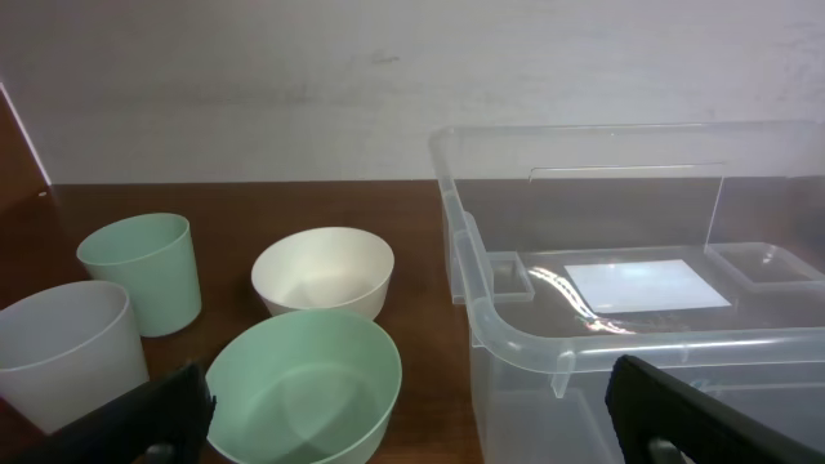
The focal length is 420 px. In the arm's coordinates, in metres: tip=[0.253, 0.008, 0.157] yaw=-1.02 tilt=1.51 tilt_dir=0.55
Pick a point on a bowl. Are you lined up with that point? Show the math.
Bowl: at (325, 270)
Spot straight below the gripper: below the picture
Gap right in the picture ~ -0.087 m
Gap up in the picture ~ 0.267 m
Picture right, in the arm's axes = (cos(yaw), sin(yaw)) = (cos(-1.02), sin(-1.02)) = (0.523, -0.852)
Picture up, in the arm's axes = (-sin(yaw), cos(yaw)) = (0.852, 0.523)
Move = gap right * picture right + gap up * picture up = -0.087 * (0.523, -0.852) + 0.267 * (0.852, 0.523) = (0.182, 0.214) m
New position = tip + move = (0.253, 0.008) + (0.182, 0.214) = (0.435, 0.222) m
Distance to move = sqrt(0.182**2 + 0.214**2) = 0.281 m
Lined up (within 0.02 m)? 0.281 >= 0.02, so no
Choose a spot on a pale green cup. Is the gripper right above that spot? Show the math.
Pale green cup: at (304, 375)
Spot straight below the gripper: below the picture
Gap right in the picture ~ -0.080 m
Gap up in the picture ~ 0.148 m
Picture right, in the arm's axes = (cos(yaw), sin(yaw)) = (cos(-1.02), sin(-1.02)) = (0.523, -0.852)
Picture up, in the arm's axes = (-sin(yaw), cos(yaw)) = (0.852, 0.523)
Move = gap right * picture right + gap up * picture up = -0.080 * (0.523, -0.852) + 0.148 * (0.852, 0.523) = (0.084, 0.146) m
New position = tip + move = (0.253, 0.008) + (0.084, 0.146) = (0.337, 0.154) m
Distance to move = sqrt(0.084**2 + 0.146**2) = 0.168 m
Lined up (within 0.02 m)? 0.168 >= 0.02, so no
